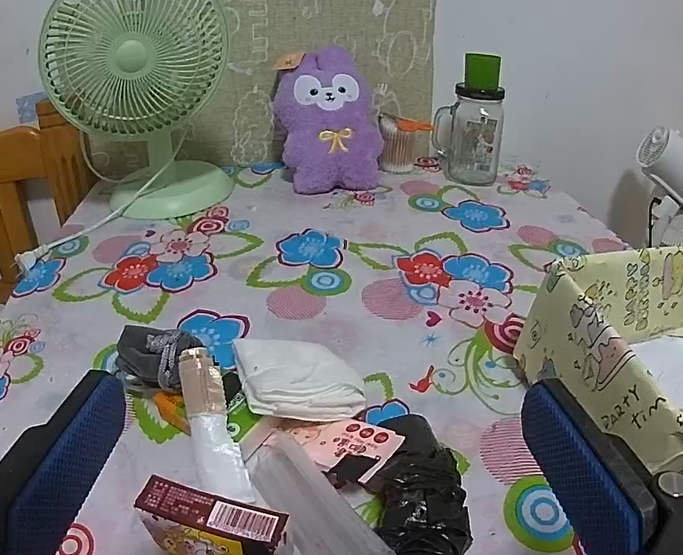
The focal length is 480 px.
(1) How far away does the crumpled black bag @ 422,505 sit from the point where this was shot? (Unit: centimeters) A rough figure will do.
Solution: The crumpled black bag @ 422,505 lies at roughly 23 centimetres from the camera.
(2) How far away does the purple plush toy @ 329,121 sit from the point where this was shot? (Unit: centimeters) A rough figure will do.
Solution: The purple plush toy @ 329,121 lies at roughly 62 centimetres from the camera.
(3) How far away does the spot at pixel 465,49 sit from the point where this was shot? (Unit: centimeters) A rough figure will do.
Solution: The spot at pixel 465,49 lies at roughly 71 centimetres from the camera.
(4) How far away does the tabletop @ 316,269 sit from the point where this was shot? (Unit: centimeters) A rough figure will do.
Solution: The tabletop @ 316,269 lies at roughly 48 centimetres from the camera.
